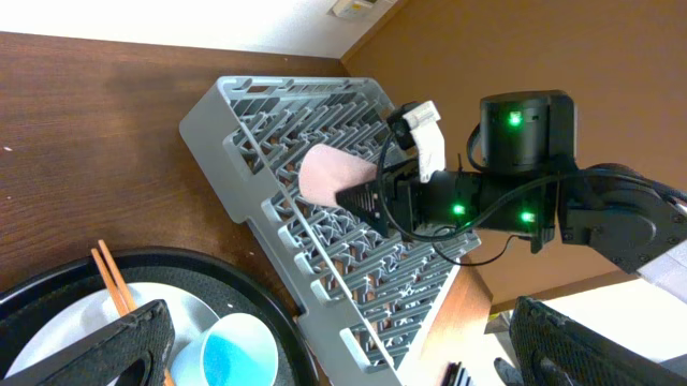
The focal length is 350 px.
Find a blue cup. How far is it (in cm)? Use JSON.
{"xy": [228, 358], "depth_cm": 35.5}
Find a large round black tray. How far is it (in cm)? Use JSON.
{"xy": [183, 268], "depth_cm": 39.5}
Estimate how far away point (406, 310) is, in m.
0.60
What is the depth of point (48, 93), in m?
0.39
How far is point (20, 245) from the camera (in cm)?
31.0
